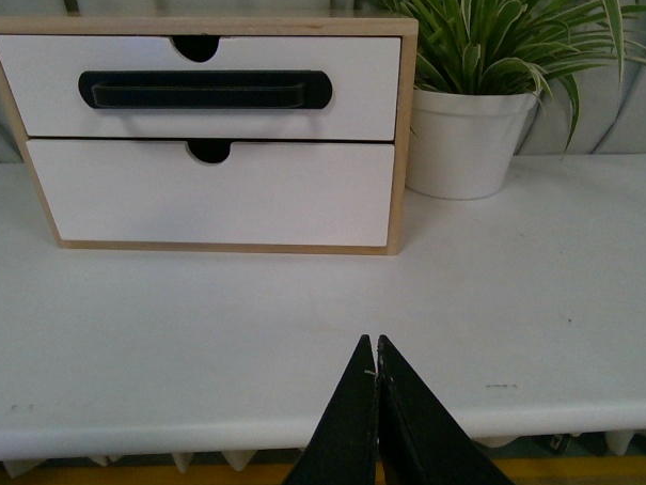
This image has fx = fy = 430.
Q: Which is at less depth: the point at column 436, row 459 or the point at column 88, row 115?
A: point at column 436, row 459
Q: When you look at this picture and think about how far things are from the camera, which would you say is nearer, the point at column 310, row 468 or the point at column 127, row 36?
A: point at column 310, row 468
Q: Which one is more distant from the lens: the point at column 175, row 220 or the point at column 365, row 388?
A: point at column 175, row 220
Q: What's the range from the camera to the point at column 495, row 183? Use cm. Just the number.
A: 54.5
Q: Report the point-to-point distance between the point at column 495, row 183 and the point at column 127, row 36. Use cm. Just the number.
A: 43.9
